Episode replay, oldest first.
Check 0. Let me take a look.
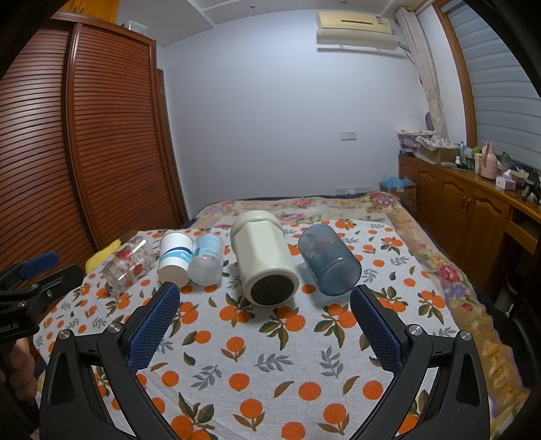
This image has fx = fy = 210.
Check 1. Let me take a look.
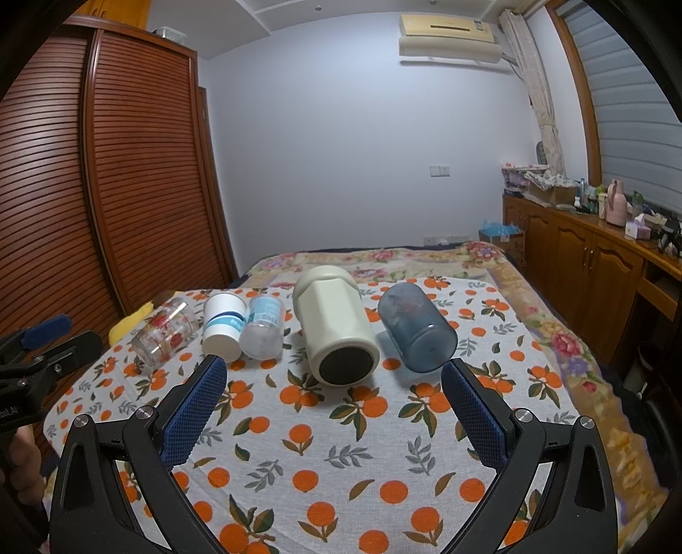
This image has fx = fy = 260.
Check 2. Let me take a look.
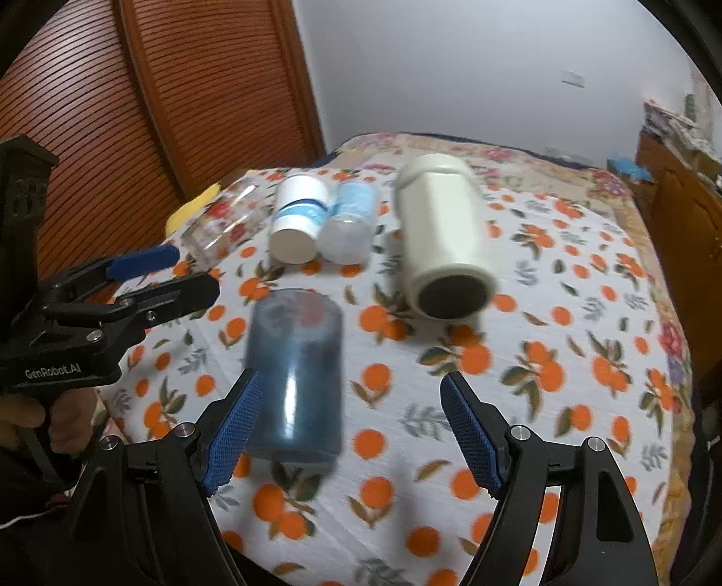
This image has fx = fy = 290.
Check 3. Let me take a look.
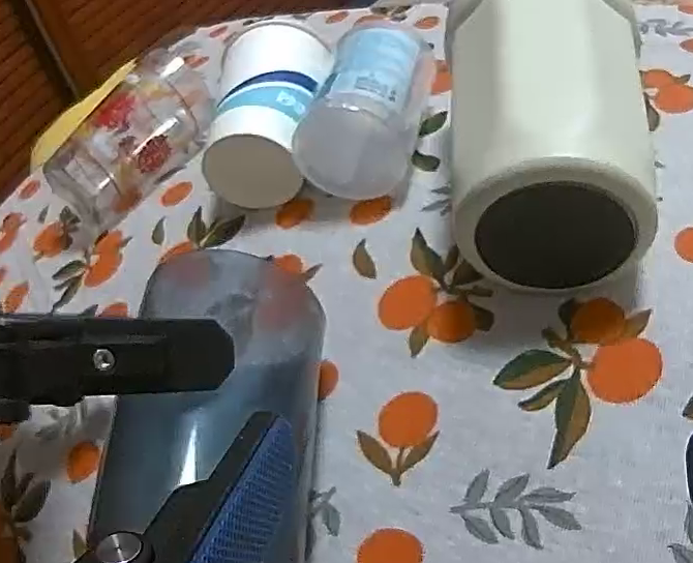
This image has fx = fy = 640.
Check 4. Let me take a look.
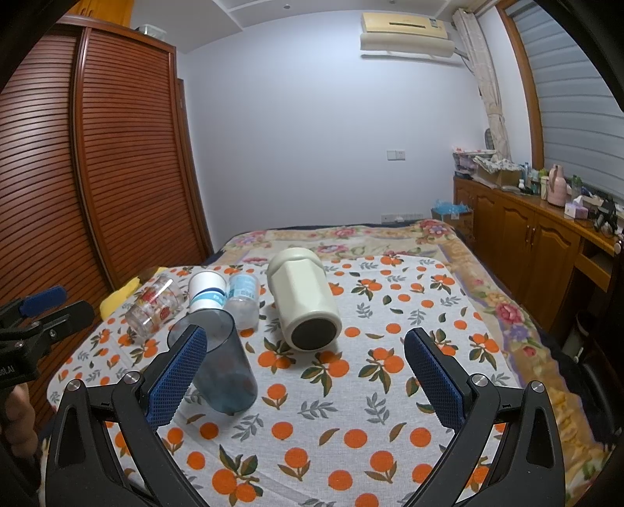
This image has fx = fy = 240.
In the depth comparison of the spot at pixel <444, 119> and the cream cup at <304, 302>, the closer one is the cream cup at <304, 302>.
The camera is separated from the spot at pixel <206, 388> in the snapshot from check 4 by 0.19 m.
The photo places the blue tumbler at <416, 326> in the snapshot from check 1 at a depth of 0.25 m.
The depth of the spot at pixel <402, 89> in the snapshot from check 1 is 1.68 m.
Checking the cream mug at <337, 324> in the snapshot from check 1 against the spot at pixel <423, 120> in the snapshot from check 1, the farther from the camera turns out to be the spot at pixel <423, 120> in the snapshot from check 1.
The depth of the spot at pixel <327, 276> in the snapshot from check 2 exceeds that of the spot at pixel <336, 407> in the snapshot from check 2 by 0.13 m.
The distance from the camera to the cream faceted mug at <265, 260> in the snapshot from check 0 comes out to 0.24 m.
